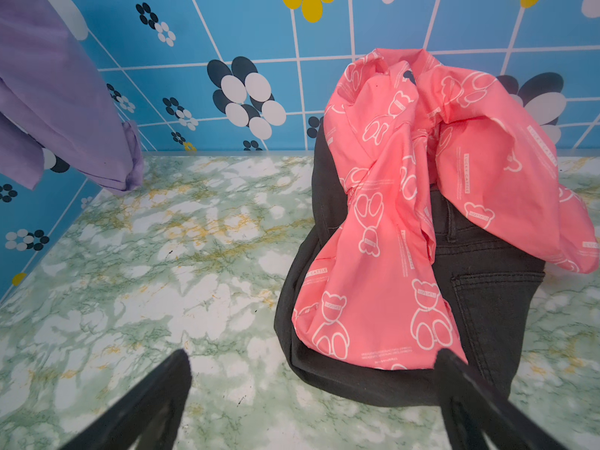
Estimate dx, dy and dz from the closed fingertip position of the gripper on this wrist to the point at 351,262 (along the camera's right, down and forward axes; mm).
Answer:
(52, -12, 166)

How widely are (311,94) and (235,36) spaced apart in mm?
163

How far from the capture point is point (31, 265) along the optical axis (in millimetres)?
608

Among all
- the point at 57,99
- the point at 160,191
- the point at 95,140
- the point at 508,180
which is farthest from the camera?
the point at 160,191

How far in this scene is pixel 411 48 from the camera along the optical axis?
1.266ft

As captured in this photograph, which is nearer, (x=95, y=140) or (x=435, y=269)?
(x=435, y=269)

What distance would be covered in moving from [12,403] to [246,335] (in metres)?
0.358

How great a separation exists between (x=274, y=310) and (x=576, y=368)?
0.351 m

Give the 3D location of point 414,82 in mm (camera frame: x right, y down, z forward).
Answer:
(133, -154, 282)

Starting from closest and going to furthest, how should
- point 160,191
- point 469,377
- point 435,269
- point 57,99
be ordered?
1. point 469,377
2. point 435,269
3. point 57,99
4. point 160,191

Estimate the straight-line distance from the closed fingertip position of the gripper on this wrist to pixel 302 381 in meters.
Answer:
0.258

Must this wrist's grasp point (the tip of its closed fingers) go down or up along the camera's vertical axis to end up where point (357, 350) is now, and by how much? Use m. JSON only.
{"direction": "down", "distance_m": 0.070}

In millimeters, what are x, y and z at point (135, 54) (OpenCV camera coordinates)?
(-340, -331, 524)

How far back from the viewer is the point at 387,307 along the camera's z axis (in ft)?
0.873

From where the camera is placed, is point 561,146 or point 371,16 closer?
point 371,16

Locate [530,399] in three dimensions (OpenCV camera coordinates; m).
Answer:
(0.239, 0.170, 0.256)

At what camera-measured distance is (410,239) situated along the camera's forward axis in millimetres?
280

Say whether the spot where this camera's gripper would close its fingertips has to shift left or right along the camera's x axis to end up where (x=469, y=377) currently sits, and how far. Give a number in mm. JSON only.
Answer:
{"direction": "right", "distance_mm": 51}

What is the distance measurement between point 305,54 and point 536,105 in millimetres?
393

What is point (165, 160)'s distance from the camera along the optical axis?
663mm

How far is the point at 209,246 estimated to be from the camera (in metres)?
0.469

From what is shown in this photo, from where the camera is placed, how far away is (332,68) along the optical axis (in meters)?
0.443

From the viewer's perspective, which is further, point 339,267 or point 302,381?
point 302,381

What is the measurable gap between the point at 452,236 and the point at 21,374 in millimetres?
653

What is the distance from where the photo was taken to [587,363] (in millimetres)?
260

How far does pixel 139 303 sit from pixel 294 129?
0.436 meters

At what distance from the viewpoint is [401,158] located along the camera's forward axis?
25.1 centimetres
